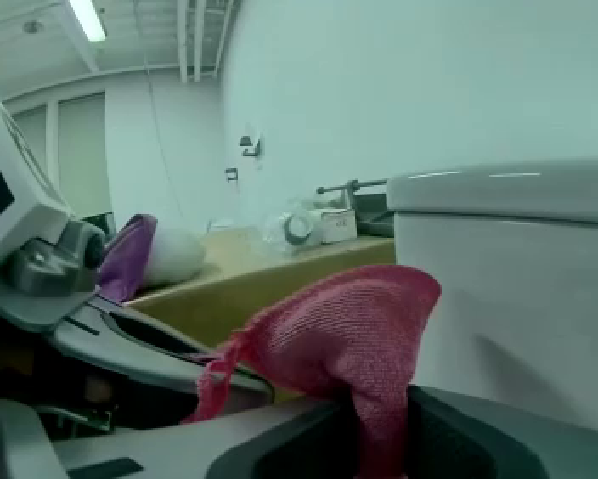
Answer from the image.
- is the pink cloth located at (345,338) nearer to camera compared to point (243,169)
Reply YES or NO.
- YES
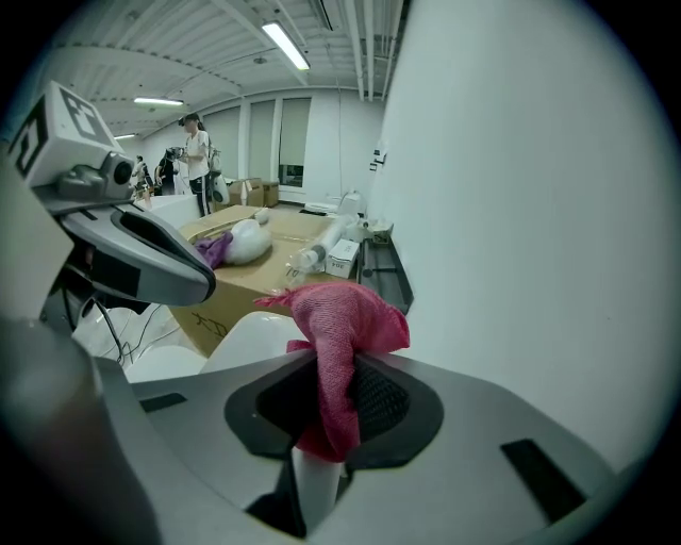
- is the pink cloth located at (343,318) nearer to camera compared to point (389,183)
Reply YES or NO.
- YES
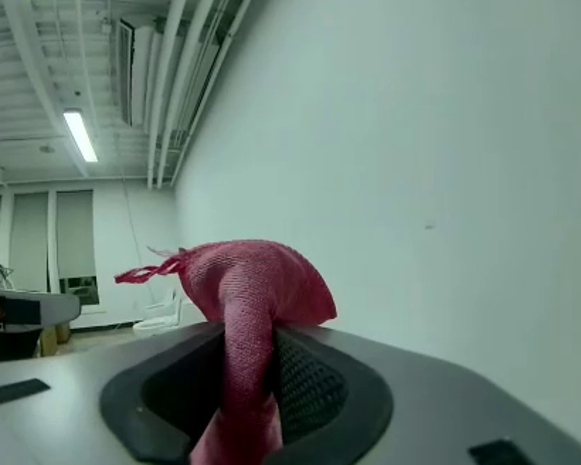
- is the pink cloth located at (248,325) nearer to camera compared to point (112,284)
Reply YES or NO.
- YES
